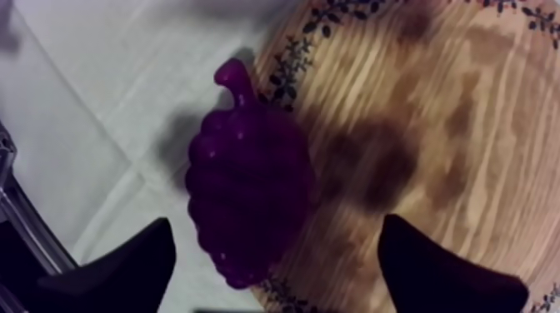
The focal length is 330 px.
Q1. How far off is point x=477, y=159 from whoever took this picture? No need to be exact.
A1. Approx. 182 mm

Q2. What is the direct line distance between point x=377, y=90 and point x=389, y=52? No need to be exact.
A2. Approx. 24 mm

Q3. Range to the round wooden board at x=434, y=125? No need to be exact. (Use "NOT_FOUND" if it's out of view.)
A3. Approx. 182 mm

